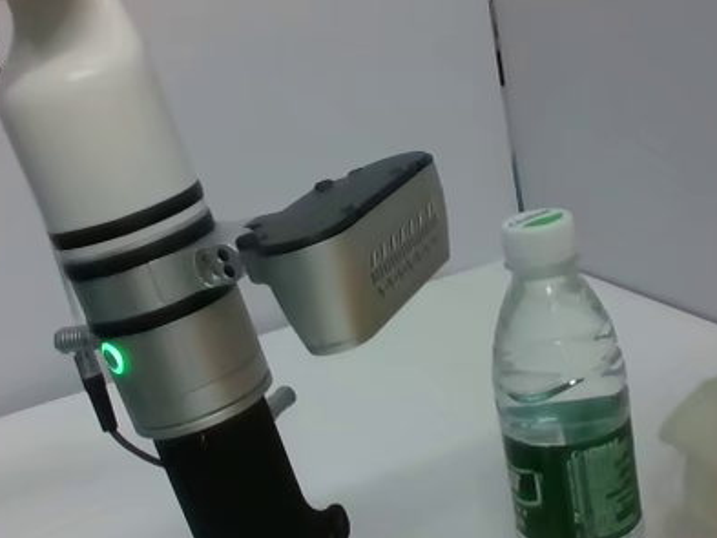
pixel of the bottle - (568,442)
